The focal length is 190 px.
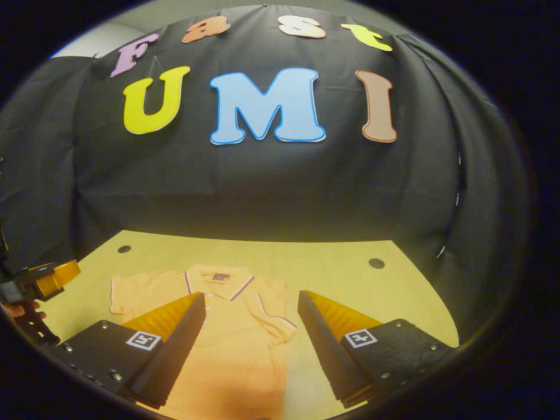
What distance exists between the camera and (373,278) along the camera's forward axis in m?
0.434

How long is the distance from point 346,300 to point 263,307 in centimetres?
19.4

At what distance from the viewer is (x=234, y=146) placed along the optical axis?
20.31 inches

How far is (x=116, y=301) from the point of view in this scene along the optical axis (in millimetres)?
263

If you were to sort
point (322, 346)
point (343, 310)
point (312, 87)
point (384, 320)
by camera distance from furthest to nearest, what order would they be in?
point (312, 87) > point (384, 320) > point (343, 310) > point (322, 346)

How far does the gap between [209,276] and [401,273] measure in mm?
549

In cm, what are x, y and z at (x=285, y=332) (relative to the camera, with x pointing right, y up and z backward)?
(2.0, -24.5, -26.2)

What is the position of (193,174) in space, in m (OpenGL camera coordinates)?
(-0.274, 0.134, -0.541)

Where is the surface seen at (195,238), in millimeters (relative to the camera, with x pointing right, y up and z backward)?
(-294, -116, -599)

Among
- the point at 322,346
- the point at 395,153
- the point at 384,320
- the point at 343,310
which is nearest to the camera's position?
the point at 322,346

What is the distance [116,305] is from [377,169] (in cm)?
86.3

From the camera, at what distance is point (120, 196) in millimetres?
550

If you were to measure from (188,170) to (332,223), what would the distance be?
0.514 m

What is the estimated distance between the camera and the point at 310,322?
10.9 centimetres

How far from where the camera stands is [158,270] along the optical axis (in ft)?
1.334

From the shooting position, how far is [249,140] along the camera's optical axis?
0.511 m

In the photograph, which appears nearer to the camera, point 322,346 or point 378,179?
point 322,346

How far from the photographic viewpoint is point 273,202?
22.74 inches

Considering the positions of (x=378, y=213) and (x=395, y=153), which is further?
(x=378, y=213)

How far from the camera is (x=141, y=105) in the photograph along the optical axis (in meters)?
0.431

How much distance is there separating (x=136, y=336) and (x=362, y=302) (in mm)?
444

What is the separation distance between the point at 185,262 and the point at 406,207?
0.774 m

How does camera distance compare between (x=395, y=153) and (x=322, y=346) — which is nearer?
(x=322, y=346)
